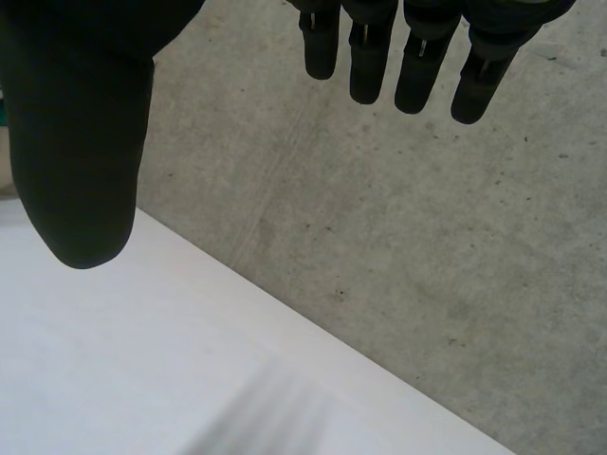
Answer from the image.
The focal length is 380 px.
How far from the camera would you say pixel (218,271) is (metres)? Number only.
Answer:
0.701
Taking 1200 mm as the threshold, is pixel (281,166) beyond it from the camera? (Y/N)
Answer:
N
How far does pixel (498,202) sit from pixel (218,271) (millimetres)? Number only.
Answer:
496
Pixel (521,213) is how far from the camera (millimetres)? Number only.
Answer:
582
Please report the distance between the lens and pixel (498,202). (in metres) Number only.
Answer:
0.591
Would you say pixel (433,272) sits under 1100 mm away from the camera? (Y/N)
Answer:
Y
